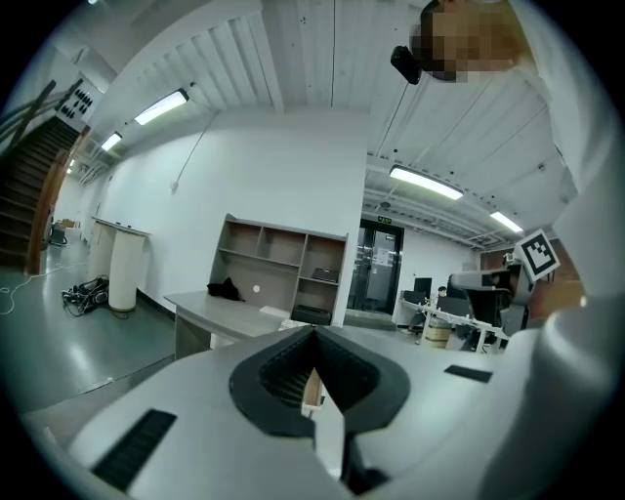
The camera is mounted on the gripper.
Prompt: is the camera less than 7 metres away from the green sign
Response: Yes

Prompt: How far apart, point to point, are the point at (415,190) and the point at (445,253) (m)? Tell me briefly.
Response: The Euclidean distance from the point at (415,190) to the point at (445,253) measures 2.48 metres.

